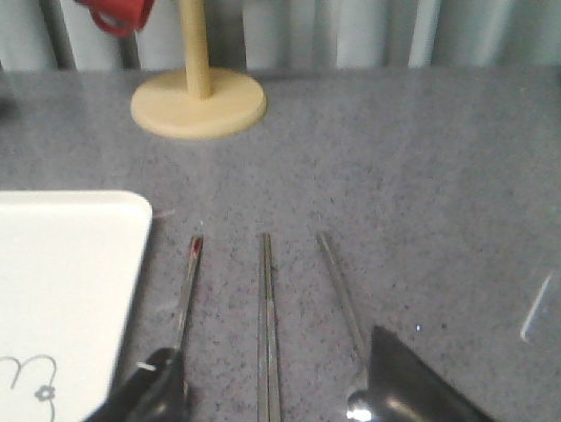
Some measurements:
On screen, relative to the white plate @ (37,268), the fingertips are lower.
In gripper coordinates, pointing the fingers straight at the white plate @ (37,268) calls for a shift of 17.6 centimeters left and 8.4 centimeters down.
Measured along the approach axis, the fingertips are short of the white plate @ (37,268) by 25.4 centimeters.
